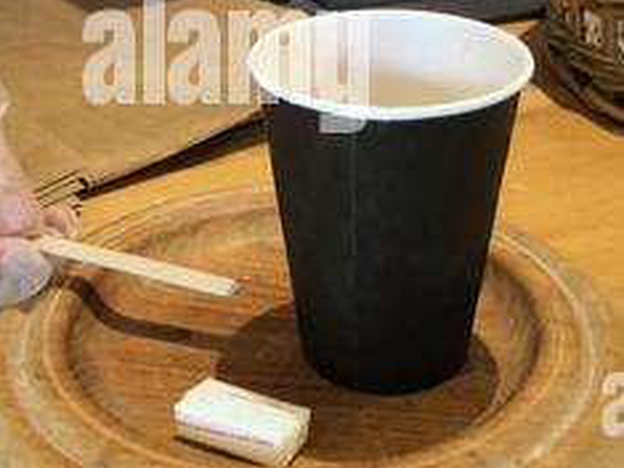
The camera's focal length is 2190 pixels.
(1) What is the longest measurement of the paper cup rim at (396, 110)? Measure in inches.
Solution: Somewhere around 3 in.
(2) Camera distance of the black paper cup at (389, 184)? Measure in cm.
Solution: I'd say 61 cm.
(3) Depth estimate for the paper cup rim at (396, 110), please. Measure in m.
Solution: Looks like 0.60 m.
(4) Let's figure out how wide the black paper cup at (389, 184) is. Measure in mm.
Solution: Roughly 64 mm.
